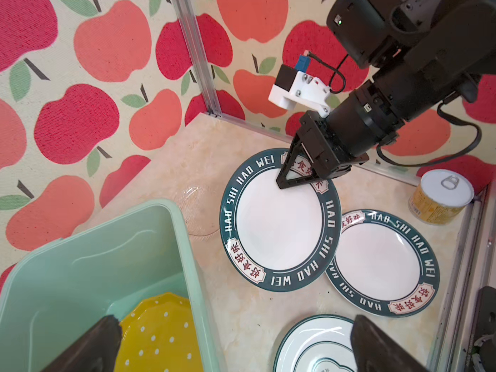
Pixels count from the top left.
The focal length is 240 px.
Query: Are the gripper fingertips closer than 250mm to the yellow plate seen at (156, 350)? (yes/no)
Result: No.
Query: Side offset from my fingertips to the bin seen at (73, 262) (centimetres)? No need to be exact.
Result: Left: 25cm.
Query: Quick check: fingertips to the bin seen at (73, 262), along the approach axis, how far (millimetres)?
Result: About 228mm.
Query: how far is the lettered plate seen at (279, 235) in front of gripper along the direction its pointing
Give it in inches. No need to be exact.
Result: About 8in.
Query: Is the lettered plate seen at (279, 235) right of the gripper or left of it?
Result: Right.
